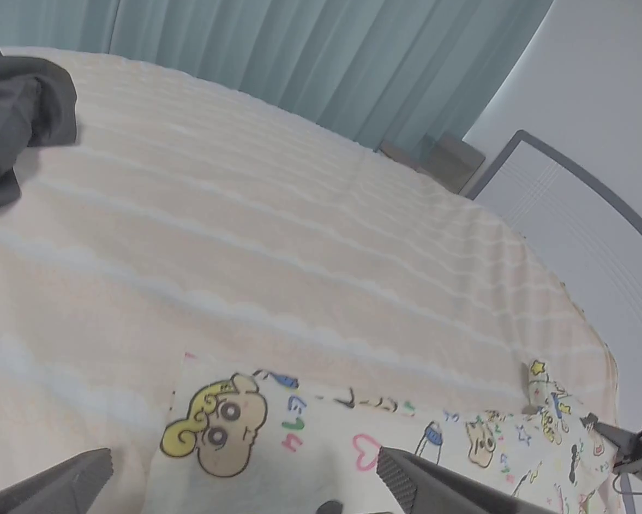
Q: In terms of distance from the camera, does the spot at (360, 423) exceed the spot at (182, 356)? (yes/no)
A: yes
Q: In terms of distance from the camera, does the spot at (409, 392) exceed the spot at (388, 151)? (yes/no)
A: no
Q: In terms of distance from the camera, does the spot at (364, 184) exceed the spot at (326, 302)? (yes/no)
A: yes
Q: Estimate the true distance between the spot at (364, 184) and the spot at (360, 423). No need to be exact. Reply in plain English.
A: It's about 500 mm.
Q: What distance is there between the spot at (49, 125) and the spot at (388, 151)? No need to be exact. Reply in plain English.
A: The distance is about 1456 mm.
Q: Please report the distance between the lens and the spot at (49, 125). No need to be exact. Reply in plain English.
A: Roughly 189 mm from the viewpoint.
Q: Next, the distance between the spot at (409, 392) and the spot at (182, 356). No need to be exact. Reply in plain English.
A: Close to 164 mm.
